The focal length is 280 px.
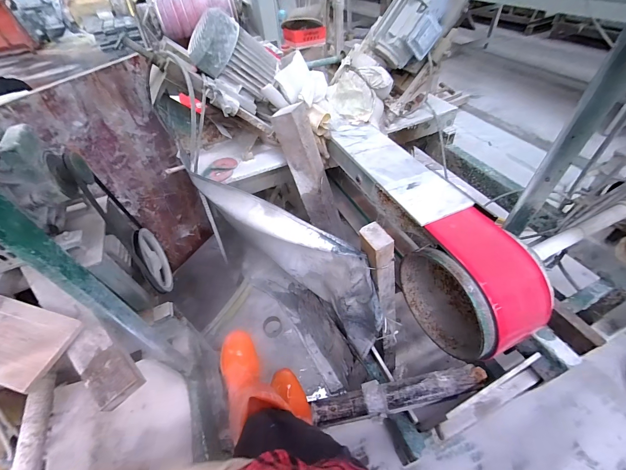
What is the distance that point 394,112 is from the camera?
1005 millimetres

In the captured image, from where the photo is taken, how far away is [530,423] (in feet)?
3.252

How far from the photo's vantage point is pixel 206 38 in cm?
69.8

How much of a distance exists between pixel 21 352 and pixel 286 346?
0.855 meters

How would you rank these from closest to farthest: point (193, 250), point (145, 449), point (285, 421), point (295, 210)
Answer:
point (285, 421) < point (145, 449) < point (193, 250) < point (295, 210)

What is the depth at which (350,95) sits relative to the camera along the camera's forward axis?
0.939 metres

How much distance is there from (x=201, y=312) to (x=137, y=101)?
907 mm

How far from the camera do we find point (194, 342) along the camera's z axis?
2.972ft

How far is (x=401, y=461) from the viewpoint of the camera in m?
0.941

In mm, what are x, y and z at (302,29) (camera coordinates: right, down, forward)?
(-74, -1406, 1928)

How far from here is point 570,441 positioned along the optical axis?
93.7cm

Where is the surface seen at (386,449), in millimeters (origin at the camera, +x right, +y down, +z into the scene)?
(254, 736, 968)

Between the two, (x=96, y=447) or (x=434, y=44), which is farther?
(x=434, y=44)

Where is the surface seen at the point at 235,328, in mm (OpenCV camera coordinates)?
(-351, 423, 1278)

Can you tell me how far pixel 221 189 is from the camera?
2.894ft

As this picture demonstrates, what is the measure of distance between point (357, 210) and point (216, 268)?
904 mm

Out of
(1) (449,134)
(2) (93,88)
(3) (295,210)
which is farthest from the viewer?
(3) (295,210)

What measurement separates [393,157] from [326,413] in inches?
28.84

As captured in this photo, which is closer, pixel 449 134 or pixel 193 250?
pixel 449 134

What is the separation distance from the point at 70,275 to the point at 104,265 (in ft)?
0.896

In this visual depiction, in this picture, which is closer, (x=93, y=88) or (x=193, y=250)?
(x=93, y=88)

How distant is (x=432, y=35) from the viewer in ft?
2.792

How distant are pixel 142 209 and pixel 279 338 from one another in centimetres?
81.7
